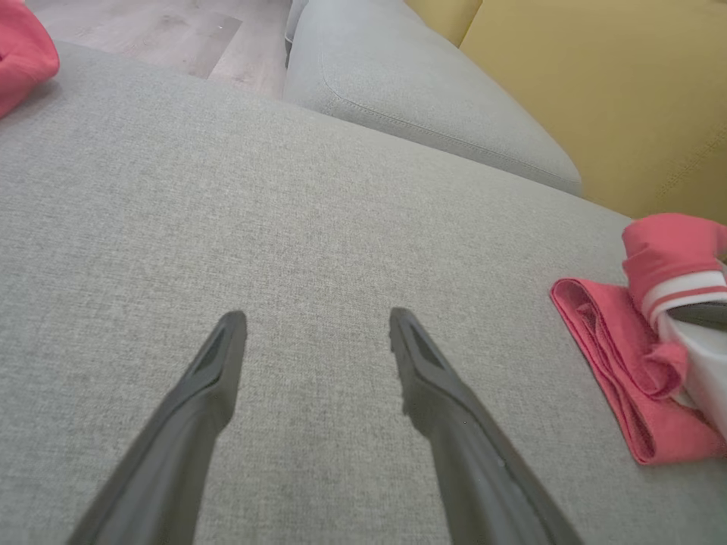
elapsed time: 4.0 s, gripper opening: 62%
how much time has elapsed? 4.0 s
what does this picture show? a gripper's two dark fingers over a grey fabric surface, with reddish-pink cloth at the sides and grey and yellow cushioning behind.
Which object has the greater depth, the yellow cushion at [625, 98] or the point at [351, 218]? the yellow cushion at [625, 98]
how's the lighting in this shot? it's soft and even, with no harsh shadows.
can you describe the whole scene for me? two dark gripper fingers reach in from the bottom over a grey fabric surface that looks like a sofa seat. there's reddish-pink and white cloth on the right and another bit of reddish-pink cloth in the top left corner. behind are a grey cushion, a yellow one and a patch of pale wood-look floor.
